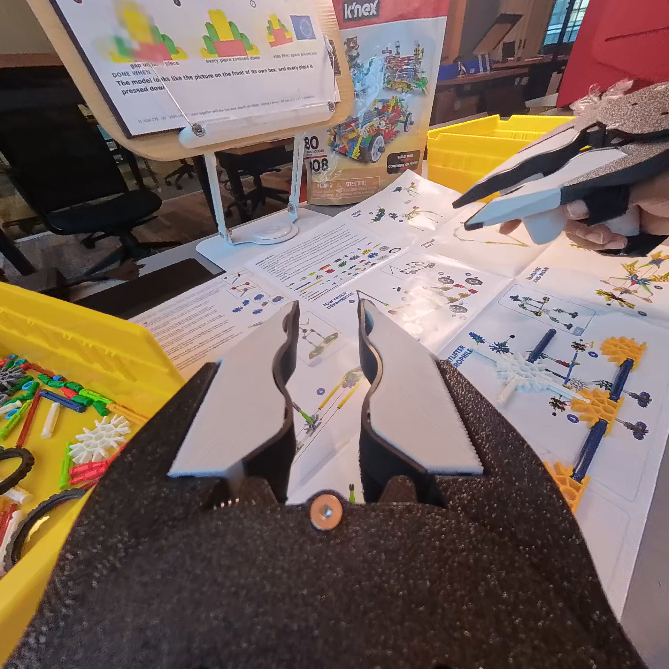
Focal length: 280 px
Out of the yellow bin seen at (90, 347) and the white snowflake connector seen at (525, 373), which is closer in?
the yellow bin
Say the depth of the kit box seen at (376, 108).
19 in
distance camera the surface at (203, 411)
3 in
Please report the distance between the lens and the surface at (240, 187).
74 in
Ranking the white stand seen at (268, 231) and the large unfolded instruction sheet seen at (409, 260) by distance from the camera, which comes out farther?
the white stand
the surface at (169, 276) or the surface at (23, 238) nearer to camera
the surface at (169, 276)
